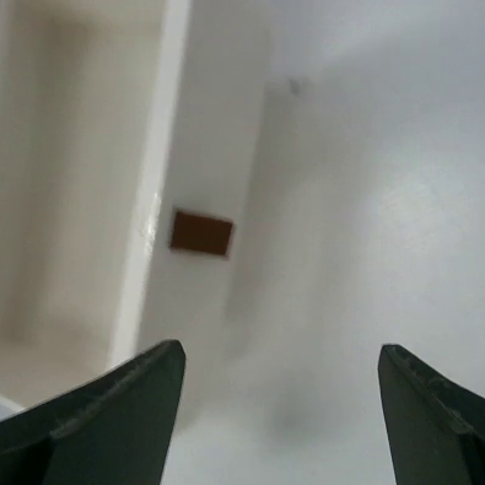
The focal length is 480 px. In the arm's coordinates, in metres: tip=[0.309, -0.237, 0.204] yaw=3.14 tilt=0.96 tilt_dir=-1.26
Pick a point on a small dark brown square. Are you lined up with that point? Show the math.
Small dark brown square: at (197, 232)
Going straight down, the gripper lands at: (401, 328)
Gap right in the image ~ -0.074 m
Gap up in the image ~ 0.051 m
Image right, in the arm's axes = (cos(yaw), sin(yaw)) = (cos(3.14), sin(3.14)) = (-1.000, 0.002)
Image up, in the arm's axes = (-sin(yaw), cos(yaw)) = (-0.002, -1.000)
Move = gap right * image right + gap up * image up = -0.074 * (-1.000, 0.002) + 0.051 * (-0.002, -1.000) = (0.074, -0.051) m
New position = tip + move = (0.309, -0.237) + (0.074, -0.051) = (0.383, -0.288) m
Length of the move = sqrt(0.074**2 + (-0.051)**2) = 0.090 m
Lined up (within 0.02 m)? 0.090 >= 0.02, so no
